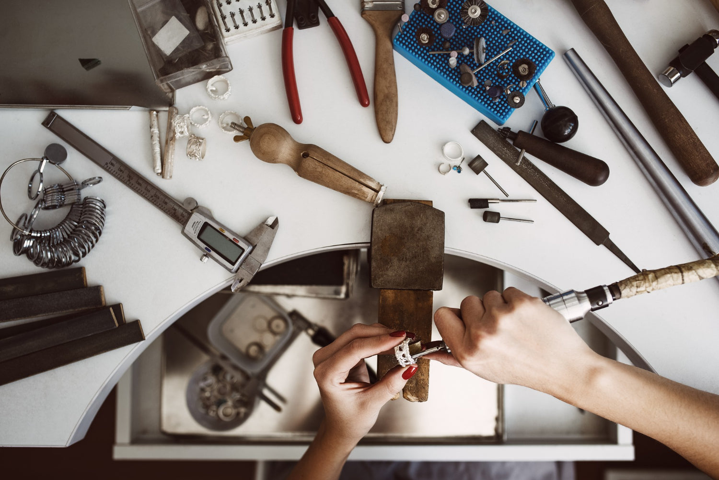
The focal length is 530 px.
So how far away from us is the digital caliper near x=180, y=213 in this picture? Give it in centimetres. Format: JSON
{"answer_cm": 45.8}
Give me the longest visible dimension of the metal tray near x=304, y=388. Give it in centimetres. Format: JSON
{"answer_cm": 39.4}
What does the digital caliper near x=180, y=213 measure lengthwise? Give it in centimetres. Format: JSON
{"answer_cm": 22.3}
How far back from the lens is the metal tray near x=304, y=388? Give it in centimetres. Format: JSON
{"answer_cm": 62.5}
